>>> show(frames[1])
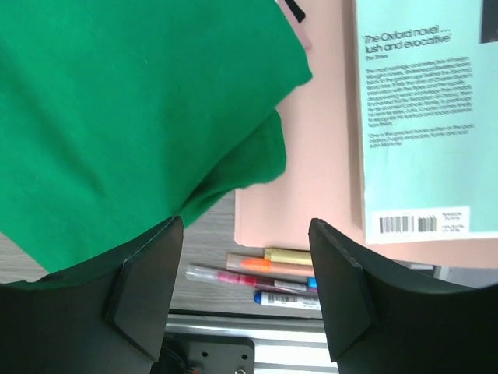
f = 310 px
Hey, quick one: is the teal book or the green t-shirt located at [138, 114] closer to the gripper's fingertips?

the green t-shirt

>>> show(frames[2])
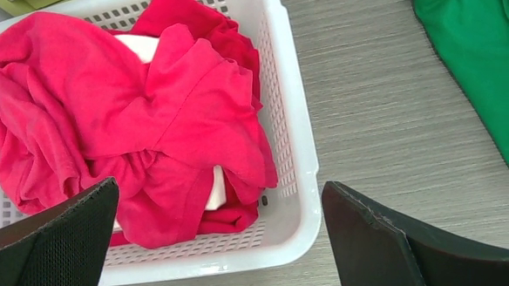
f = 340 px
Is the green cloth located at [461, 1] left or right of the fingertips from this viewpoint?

right

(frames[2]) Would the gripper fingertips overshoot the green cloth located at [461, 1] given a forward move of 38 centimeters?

yes

